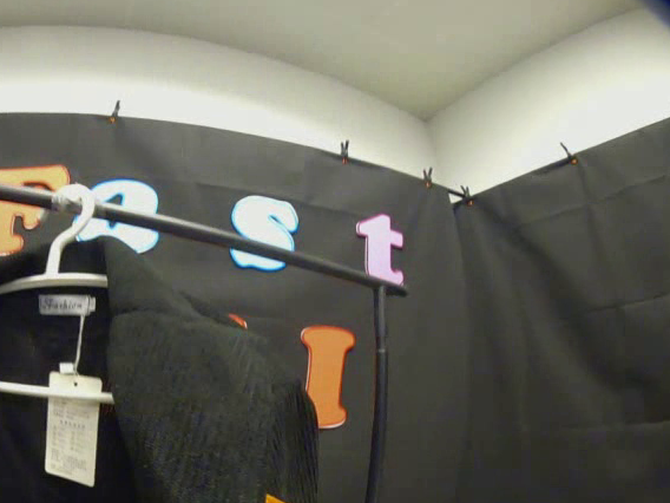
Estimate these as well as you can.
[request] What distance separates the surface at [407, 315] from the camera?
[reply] Close to 119.0 cm.
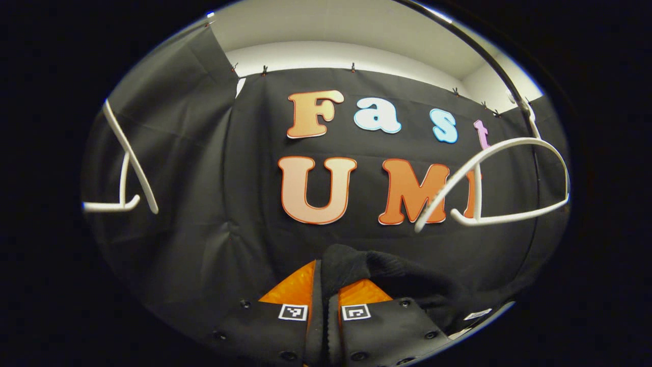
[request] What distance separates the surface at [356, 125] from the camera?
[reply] Close to 66.4 cm.
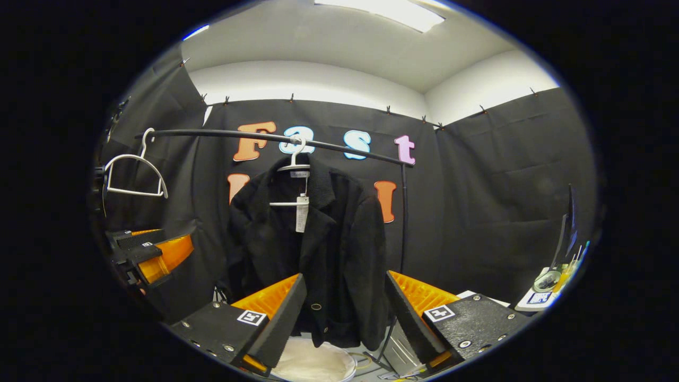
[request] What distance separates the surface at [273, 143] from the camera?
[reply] Close to 103.3 cm.
